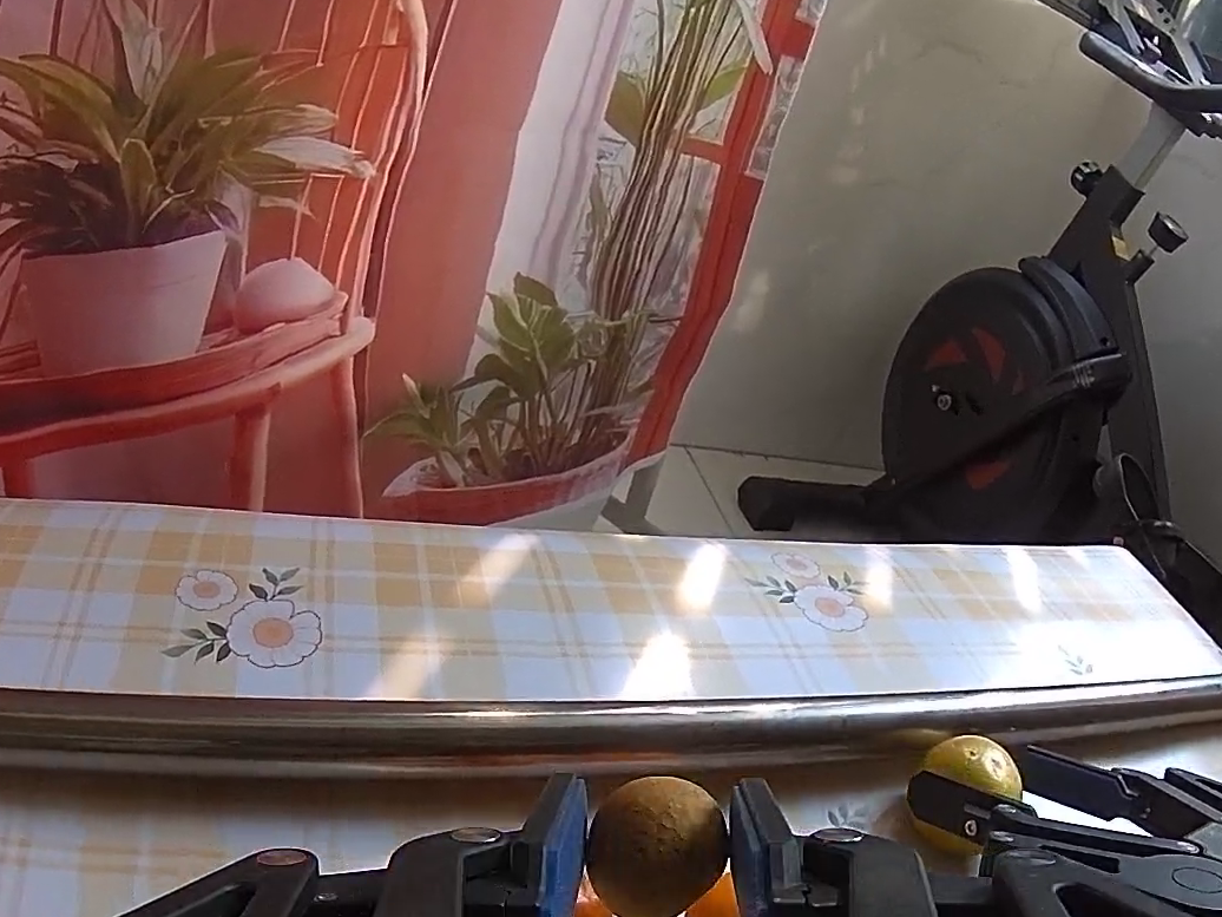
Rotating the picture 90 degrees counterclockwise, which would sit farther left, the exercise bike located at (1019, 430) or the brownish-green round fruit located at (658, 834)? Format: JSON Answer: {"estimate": "the exercise bike"}
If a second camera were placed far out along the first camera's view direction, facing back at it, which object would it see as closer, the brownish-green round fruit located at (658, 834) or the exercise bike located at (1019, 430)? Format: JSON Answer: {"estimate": "the exercise bike"}
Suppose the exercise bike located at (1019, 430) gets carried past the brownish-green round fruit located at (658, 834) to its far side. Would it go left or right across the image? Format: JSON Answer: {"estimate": "left"}
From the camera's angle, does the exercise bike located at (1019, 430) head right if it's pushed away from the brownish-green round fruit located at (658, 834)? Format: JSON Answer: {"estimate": "yes"}
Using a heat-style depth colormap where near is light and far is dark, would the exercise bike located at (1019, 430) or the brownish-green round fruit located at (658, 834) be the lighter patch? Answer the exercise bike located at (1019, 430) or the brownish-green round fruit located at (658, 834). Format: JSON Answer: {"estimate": "the brownish-green round fruit"}
